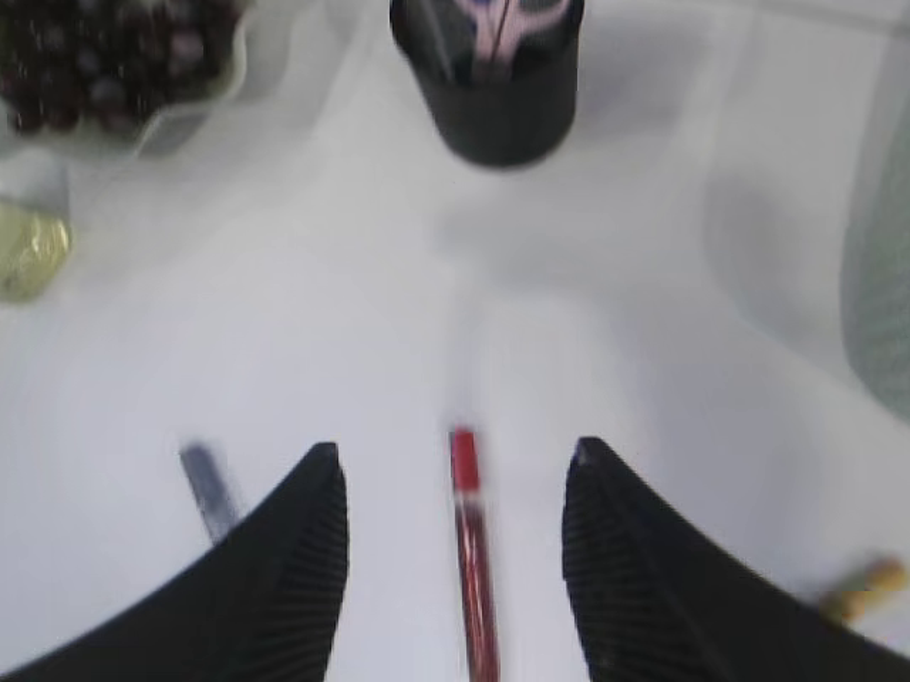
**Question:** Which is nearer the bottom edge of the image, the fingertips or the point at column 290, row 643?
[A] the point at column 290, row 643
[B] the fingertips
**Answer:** [A] the point at column 290, row 643

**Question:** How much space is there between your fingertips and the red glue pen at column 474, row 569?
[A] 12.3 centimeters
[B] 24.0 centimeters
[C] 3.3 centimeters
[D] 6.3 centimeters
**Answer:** [B] 24.0 centimeters

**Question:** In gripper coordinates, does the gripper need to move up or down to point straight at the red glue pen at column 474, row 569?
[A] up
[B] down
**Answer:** [B] down

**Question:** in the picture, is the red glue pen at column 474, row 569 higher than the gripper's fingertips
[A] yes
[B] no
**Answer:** [B] no

